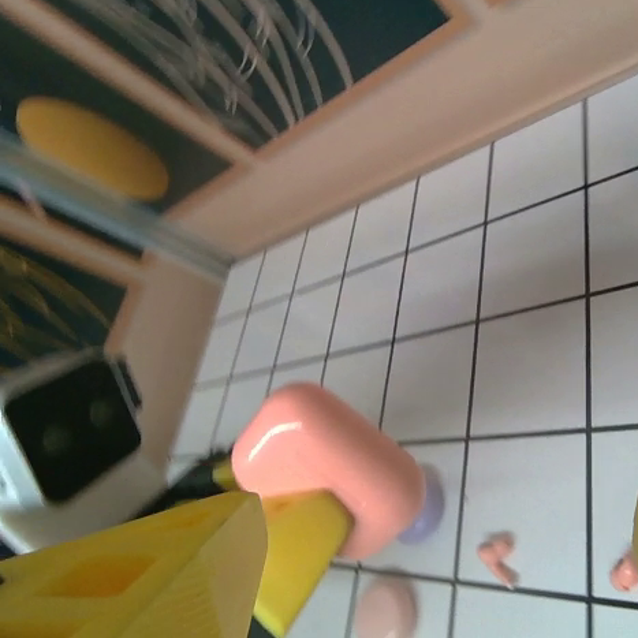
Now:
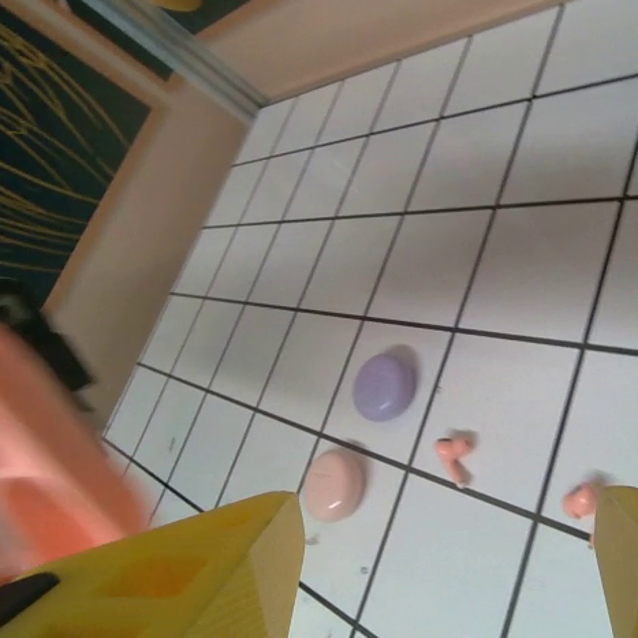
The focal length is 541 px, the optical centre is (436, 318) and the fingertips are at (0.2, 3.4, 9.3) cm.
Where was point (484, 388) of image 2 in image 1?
[508, 487]
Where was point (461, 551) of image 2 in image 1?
out of view
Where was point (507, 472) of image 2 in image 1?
[551, 562]
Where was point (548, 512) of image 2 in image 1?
[599, 592]
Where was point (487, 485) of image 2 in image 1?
[535, 579]
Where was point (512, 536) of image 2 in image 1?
[572, 624]
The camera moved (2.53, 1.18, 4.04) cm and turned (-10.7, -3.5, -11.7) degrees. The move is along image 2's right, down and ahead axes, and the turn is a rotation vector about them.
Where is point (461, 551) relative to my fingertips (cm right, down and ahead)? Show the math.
Match in image 1: out of view, so can't triangulate
Depth ≈ 31.2 cm
Right of the camera = (x − centre x) × depth ÷ focal length = (461 − 436) × 31.2 ÷ 541 = 1.4 cm
Down from the camera = (y − centre y) × depth ÷ focal length = (551 − 318) × 31.2 ÷ 541 = 13.4 cm
Offset = (right, down, depth) − fingertips = (1.4, 13.4, 31.2) − (0.2, 3.4, 9.3) = (1.2, 10.0, 21.9) cm
Between the fingers? no
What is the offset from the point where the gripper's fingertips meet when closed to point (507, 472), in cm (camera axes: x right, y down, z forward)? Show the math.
Match in image 1: (551, 562)
Lens distortion: small
With the camera's turn undone = (551, 562) rotated by (10.7, 3.5, 11.7) degrees = (538, 471)
Disparity in x = 538 − 507 = 31 px
Pixels from centre = 538 − 436 = 102 px
Depth = (focal length × move right − pixels from centre × move ahead) ÷ disparity = (541 × 2.53 − 102 × 4.04) ÷ 31 = (1368.73 − 412.08) ÷ 31 = 956.65 ÷ 31 = 30.9 cm
Right of the camera = (x − centre x) × depth ÷ focal length = (507 − 436) × 30.9 ÷ 541 = 4.1 cm
Down from the camera = (y − centre y) × depth ÷ focal length = (472 − 318) × 30.9 ÷ 541 = 8.8 cm
Offset = (right, down, depth) − fingertips = (4.1, 8.8, 30.9) − (0.2, 3.4, 9.3) = (3.9, 5.4, 21.6) cm
Between the fingers? no
